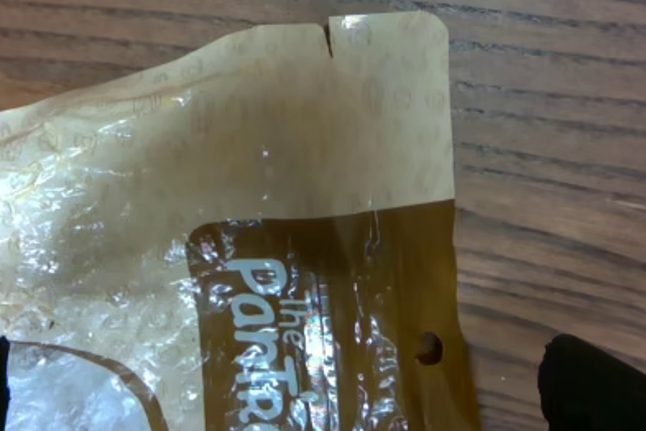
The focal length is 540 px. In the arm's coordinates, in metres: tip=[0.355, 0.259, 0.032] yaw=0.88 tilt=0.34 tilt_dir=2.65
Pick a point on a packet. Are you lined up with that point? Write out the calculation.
Packet: pixel (179, 222)
Going straight down, the gripper lands at: (293, 311)
Gap right in the image ≈ -0.025 m
Gap up in the image ≈ 0.019 m
Image right, in the arm's axes = (cos(yaw), sin(yaw)) = (cos(0.88), sin(0.88)) = (0.637, 0.771)
Image up, in the arm's axes = (-sin(yaw), cos(yaw)) = (-0.771, 0.637)
Move = gap right * image right + gap up * image up = -0.025 * (0.637, 0.771) + 0.019 * (-0.771, 0.637) = (-0.031, -0.007) m
Target = tip + move = (0.355, 0.259) + (-0.031, -0.007) = (0.324, 0.252) m
Length of the move = sqrt((-0.031)^2 + (-0.007)^2) = 0.032 m
Lined up (within 0.02 m)? 0.032 >= 0.02, so no
